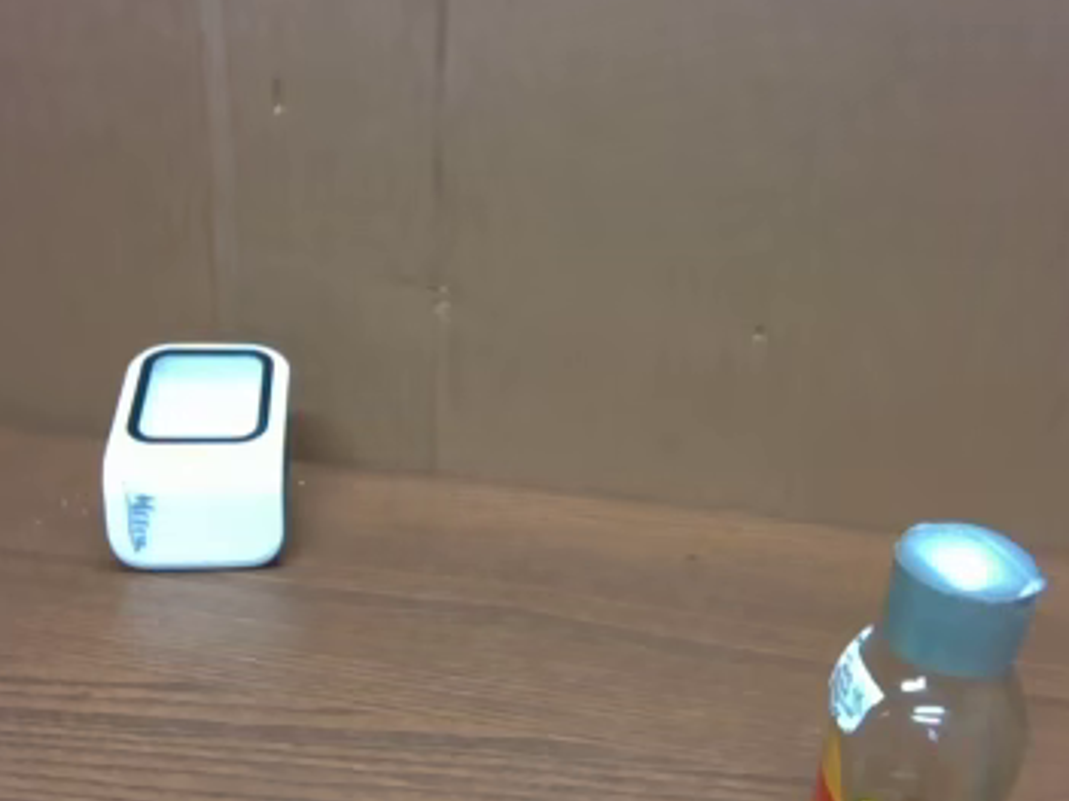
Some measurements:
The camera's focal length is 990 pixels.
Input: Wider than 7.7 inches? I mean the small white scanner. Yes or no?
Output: no
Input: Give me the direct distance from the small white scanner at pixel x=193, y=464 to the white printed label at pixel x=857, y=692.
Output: ~14.8 inches
